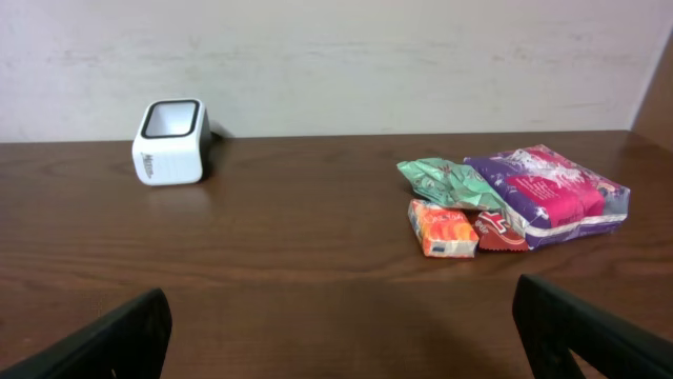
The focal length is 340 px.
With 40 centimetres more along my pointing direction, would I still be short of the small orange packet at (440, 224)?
Nope.
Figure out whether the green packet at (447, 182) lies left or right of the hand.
Going by the photo, right.
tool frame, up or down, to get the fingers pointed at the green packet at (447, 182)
In the gripper's own frame, the vertical direction toward the green packet at (447, 182) is down.
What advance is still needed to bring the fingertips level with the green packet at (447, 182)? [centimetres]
27.6 centimetres from the fingertips.
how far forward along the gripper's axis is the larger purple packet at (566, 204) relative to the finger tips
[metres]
0.226 metres in the pointing direction.
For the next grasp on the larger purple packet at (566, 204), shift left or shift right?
It's right for the larger purple packet at (566, 204).
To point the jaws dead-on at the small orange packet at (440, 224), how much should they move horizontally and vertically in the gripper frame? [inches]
To line the gripper up with the small orange packet at (440, 224) in its own frame, it should move 4.2 inches to the right and 4.2 inches down.
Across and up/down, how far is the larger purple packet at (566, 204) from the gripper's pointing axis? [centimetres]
Move the gripper 22.8 centimetres to the right and 8.2 centimetres down.
